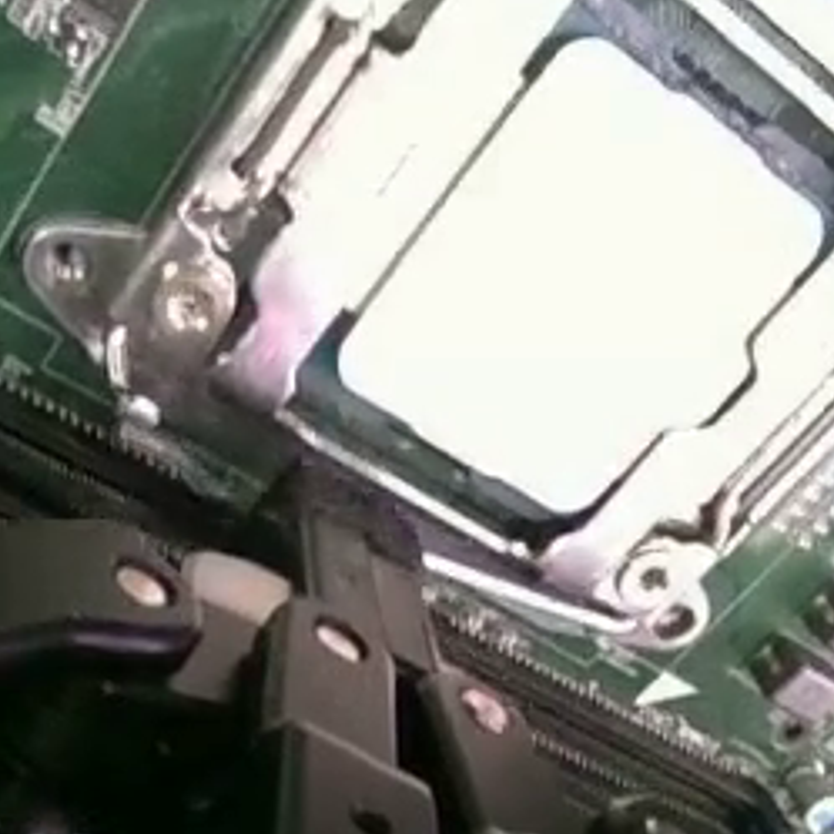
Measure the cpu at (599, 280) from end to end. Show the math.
Physical size: about 4.4 cm
Edges: (464, 464), (715, 124)
Apparent size = sqrt((715 - 464)^2 + (464 - 124)^2) = 423 px
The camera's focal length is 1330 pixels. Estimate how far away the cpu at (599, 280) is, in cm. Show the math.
Distance from the camera = focal length * physical size / apparent size = 1330 * 4.4 / 423 = 13.8 cm
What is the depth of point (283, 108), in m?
0.133
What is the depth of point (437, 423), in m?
0.152
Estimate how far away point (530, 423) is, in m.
0.154
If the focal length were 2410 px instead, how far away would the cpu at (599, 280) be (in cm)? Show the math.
Distance from the camera = focal length * physical size / apparent size = 2410 * 4.4 / 423 = 25.1 cm
